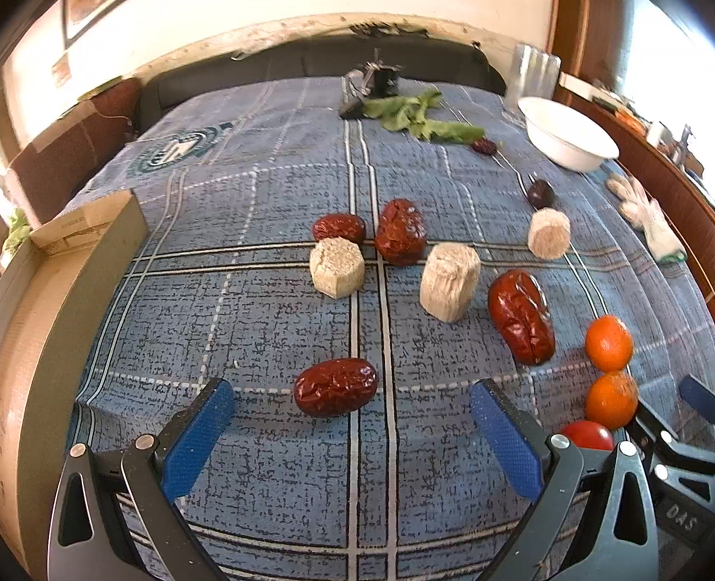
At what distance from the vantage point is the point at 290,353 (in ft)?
0.404

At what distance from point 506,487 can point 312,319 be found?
0.391 feet

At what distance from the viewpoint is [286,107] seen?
0.345 metres

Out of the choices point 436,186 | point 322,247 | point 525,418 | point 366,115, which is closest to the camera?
point 525,418

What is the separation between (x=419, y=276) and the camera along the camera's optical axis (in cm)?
15.2

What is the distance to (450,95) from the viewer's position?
0.404 metres

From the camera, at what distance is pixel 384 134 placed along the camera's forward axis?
0.268 meters

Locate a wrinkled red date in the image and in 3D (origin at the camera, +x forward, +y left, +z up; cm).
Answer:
[335, 386], at (9.9, 0.8, -3.5)

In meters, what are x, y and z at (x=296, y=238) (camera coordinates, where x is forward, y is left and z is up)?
(0.168, 0.037, 0.032)

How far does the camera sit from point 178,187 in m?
0.192

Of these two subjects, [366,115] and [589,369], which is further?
[366,115]

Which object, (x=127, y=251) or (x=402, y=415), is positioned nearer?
(x=402, y=415)

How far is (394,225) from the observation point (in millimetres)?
145

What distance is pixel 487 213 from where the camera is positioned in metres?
0.185

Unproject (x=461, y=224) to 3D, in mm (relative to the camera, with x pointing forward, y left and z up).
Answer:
(179, -71, 45)

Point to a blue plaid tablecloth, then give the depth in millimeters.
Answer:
(272, 321), 132 millimeters

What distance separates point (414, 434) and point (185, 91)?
161.6 cm

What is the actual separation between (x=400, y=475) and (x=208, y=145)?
1.201ft

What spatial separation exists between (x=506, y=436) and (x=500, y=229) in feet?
0.485
